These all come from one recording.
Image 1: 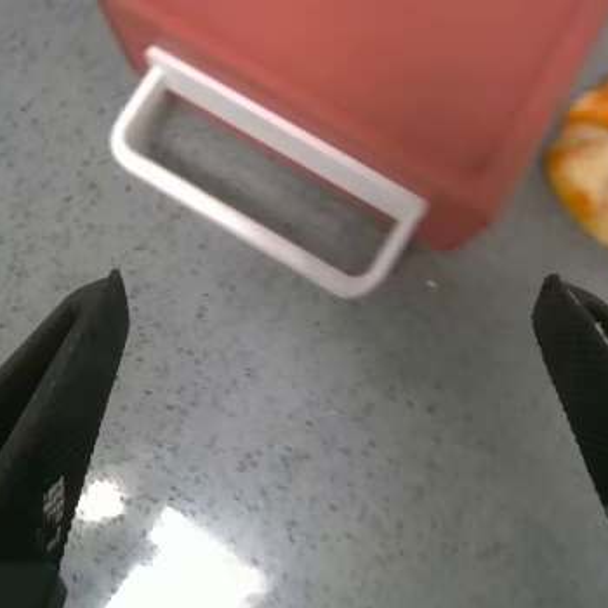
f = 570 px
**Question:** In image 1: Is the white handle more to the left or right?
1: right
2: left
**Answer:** 2

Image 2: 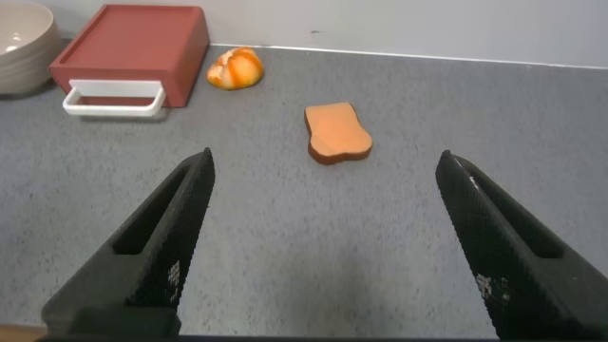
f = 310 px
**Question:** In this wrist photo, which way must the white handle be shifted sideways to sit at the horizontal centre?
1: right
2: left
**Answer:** 1

